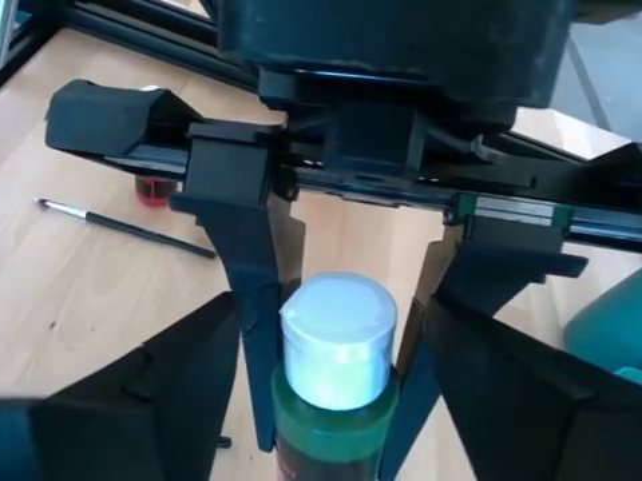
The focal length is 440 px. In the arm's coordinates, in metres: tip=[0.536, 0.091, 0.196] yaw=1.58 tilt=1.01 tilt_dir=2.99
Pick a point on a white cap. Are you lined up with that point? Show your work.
White cap: pixel (340, 311)
Spot straight below the gripper: (339, 311)
Gap right in the picture ≈ -0.003 m
Gap up in the picture ≈ -0.005 m
Picture right, in the arm's axes = (cos(yaw), sin(yaw)) = (cos(1.58), sin(1.58)) = (-0.009, 1.000)
Picture up, in the arm's axes = (-sin(yaw), cos(yaw)) = (-1.000, -0.009)
Move = gap right × picture right + gap up × picture up = -0.003 × (-0.009, 1.000) + (-0.005) × (-1.000, -0.009) = (0.005, -0.003) m
Target = tip + move = (0.536, 0.091) + (0.005, -0.003) = (0.541, 0.088) m
Length of the move = √(0.005² + (-0.003)²) = 0.006 m
Lined up (within 0.02 m)? 0.006 < 0.02, so yes
